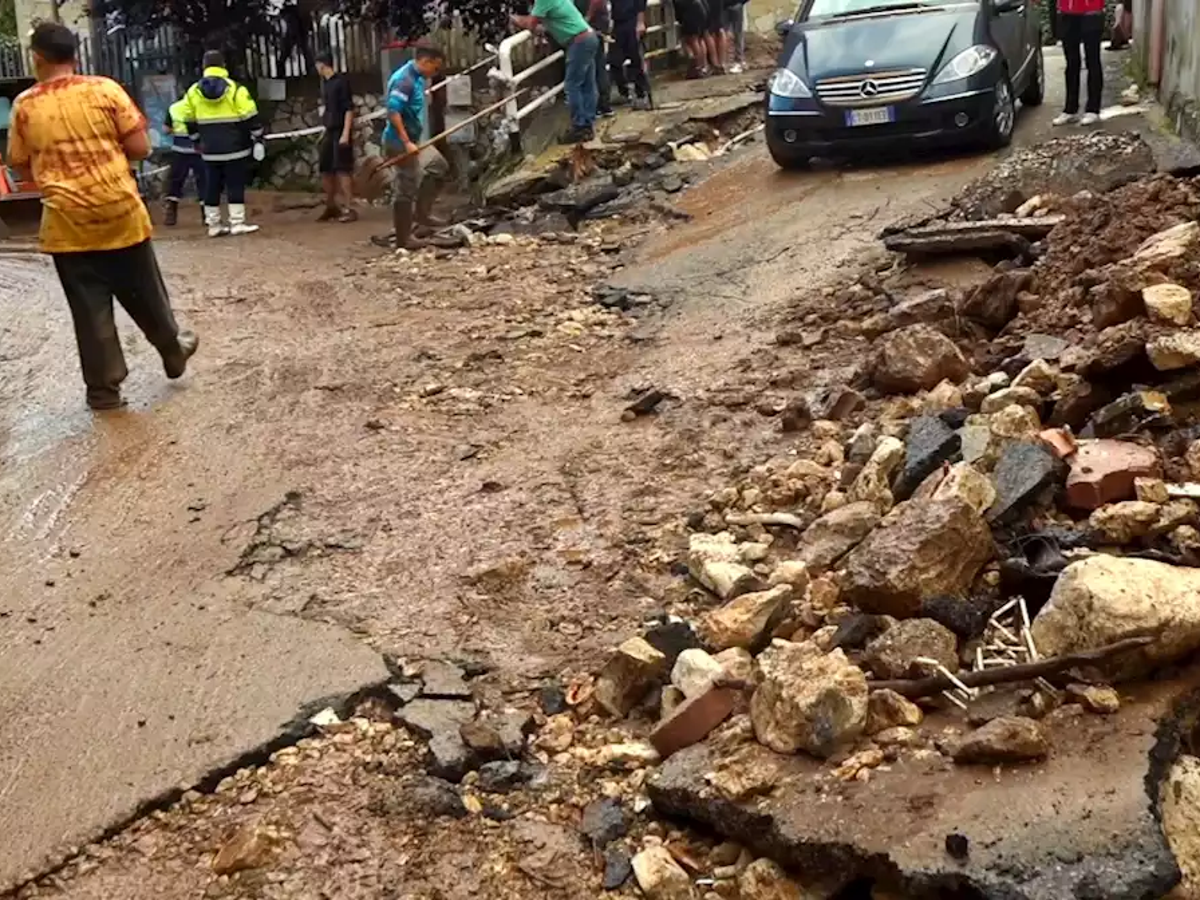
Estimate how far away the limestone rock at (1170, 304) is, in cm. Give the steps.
Endpoints: (1143, 303), (1193, 303)
True size: about 18.4 cm
Size in the image = 1193 - 1143 = 50 px
Focal length: about 1540 px
Depth = focal length * true size / size in the image = 1540 * 18.4 / 50 = 566.7 cm
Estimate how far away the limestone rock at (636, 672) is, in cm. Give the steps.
Endpoints: (598, 704), (655, 647)
True size: about 22.1 cm
Size in the image = sqrt((655 - 598)^2 + (704 - 647)^2) = 81 px
Depth = focal length * true size / size in the image = 1540 * 22.1 / 81 = 420.2 cm
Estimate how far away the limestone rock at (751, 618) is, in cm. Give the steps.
Endpoints: (697, 631), (790, 609)
True size: about 26.8 cm
Size in the image = sqrt((790 - 697)^2 + (631 - 609)^2) = 96 px
Depth = focal length * true size / size in the image = 1540 * 26.8 / 96 = 429.9 cm
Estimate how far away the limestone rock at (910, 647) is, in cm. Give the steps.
Endpoints: (861, 654), (957, 644)
True size: about 24.5 cm
Size in the image = sqrt((957 - 861)^2 + (654 - 644)^2) = 97 px
Depth = focal length * true size / size in the image = 1540 * 24.5 / 97 = 389.0 cm
